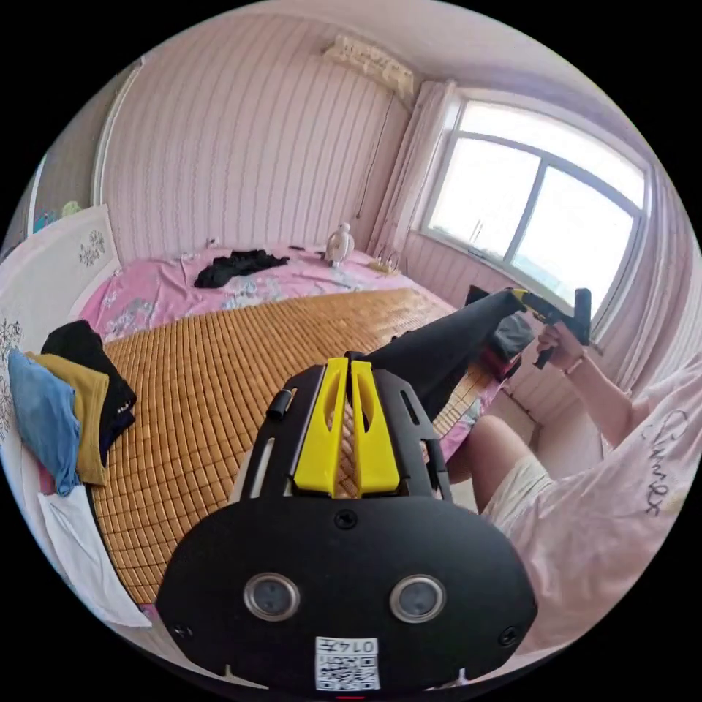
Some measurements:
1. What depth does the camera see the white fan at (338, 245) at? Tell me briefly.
The distance between the lens and the white fan at (338, 245) is 165.8 cm.
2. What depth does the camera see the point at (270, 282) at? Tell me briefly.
The distance between the lens and the point at (270, 282) is 125.2 cm.
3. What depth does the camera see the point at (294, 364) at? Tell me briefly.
The distance between the lens and the point at (294, 364) is 78.1 cm.
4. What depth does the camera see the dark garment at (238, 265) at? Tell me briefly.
The distance between the lens and the dark garment at (238, 265) is 125.9 cm.
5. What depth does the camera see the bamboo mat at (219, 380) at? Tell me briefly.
The distance between the lens and the bamboo mat at (219, 380) is 62.9 cm.
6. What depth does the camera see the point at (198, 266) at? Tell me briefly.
The distance between the lens and the point at (198, 266) is 124.8 cm.
